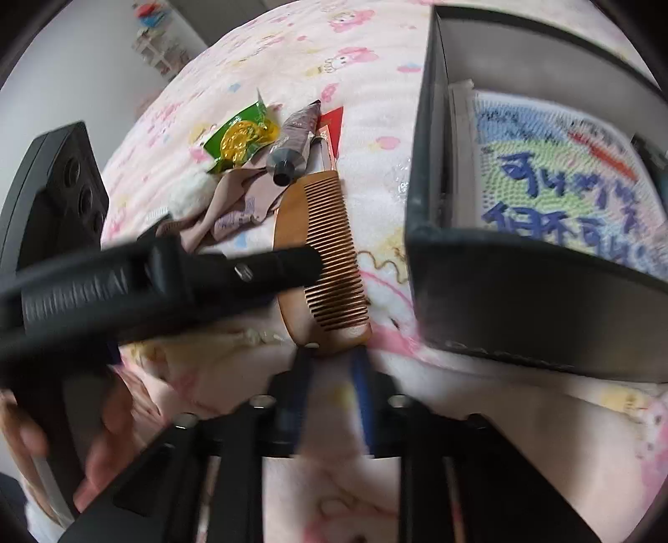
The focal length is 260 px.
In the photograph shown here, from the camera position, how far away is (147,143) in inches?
15.18

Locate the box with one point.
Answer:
[522,293]

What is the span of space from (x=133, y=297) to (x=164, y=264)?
11 mm

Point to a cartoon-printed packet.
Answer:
(564, 176)

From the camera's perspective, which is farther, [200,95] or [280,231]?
[200,95]

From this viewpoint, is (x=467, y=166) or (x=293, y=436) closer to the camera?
(x=293, y=436)

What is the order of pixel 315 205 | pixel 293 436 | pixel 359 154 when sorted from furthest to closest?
pixel 359 154
pixel 315 205
pixel 293 436

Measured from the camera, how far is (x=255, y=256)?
3.51 inches

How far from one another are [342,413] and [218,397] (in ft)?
0.24

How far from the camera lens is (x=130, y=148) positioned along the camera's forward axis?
19.13 inches

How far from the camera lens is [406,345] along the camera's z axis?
12.2 cm

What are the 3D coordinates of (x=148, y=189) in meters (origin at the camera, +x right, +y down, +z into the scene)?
(-0.271, -0.144, 0.293)

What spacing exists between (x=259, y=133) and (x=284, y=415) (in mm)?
247

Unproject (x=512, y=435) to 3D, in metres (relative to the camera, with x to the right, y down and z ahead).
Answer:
(0.089, 0.073, 0.086)

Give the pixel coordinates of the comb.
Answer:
[321,251]

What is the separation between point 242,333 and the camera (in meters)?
0.14

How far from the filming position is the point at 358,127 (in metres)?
0.19

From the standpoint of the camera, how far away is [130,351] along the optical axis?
0.15 m

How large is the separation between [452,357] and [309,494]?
9.7 centimetres

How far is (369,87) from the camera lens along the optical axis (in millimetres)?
210
